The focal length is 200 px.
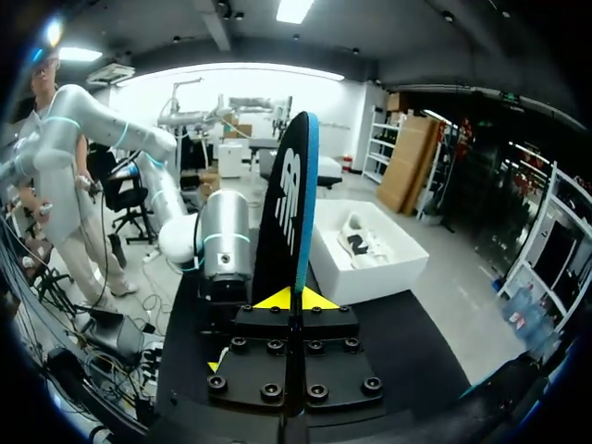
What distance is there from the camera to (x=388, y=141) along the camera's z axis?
404.6 cm

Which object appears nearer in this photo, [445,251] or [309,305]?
[309,305]

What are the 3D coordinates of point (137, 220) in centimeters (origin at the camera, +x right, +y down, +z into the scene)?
(-201.3, 4.0, 187.9)

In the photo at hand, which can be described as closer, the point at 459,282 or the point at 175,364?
the point at 175,364

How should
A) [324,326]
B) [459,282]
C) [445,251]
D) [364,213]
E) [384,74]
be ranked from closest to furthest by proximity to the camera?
[324,326], [364,213], [459,282], [445,251], [384,74]

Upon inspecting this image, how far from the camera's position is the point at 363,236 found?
641 mm

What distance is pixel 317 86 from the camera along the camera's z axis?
3.84 m

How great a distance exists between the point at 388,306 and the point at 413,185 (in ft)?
10.02

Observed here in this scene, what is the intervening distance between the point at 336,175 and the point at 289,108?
0.70 m

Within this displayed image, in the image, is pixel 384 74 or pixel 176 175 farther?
pixel 384 74

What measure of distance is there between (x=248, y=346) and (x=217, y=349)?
14.83 inches

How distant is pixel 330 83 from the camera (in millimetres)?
3831

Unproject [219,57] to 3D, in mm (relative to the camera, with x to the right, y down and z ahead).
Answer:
(-1786, -3719, 3166)

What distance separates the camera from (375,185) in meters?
4.35

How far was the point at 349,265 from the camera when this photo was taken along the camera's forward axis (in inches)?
24.75

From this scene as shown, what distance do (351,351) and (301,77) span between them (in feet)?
16.10

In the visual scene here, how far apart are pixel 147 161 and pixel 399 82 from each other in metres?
4.99

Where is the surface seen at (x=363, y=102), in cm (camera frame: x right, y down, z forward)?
(167.8, -285.9, 405.0)

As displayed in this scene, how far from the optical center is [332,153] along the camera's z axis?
15.161ft

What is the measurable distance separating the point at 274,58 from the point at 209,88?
1.65 metres

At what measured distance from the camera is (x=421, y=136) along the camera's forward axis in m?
2.53

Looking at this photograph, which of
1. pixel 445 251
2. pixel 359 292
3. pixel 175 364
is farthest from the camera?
pixel 445 251

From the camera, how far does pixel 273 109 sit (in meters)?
1.38
